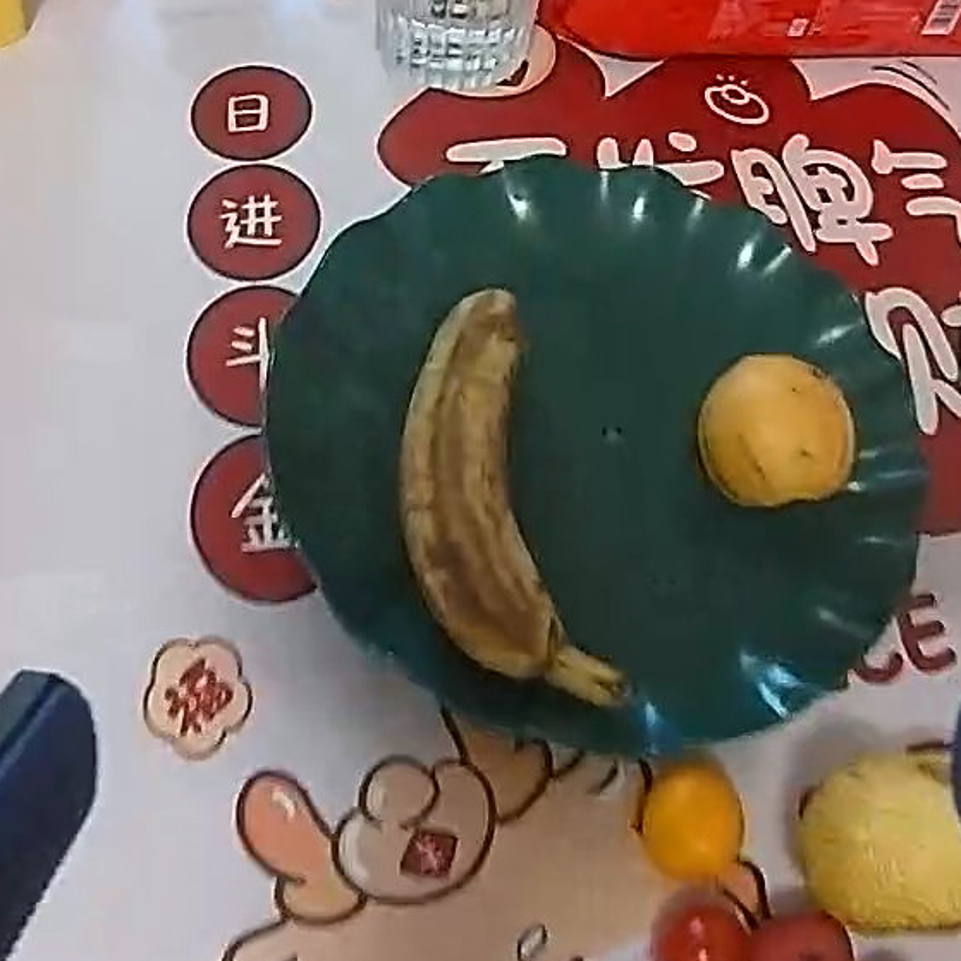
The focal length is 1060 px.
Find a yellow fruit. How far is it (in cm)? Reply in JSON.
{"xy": [771, 423], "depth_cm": 34.7}
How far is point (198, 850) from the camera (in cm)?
29.3
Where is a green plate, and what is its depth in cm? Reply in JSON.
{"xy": [733, 618], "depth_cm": 35.1}
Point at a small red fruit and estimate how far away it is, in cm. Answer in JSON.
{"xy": [798, 958], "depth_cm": 27.3}
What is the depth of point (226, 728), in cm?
31.5
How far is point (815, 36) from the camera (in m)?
0.526
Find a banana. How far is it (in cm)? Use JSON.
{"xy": [465, 547], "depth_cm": 32.1}
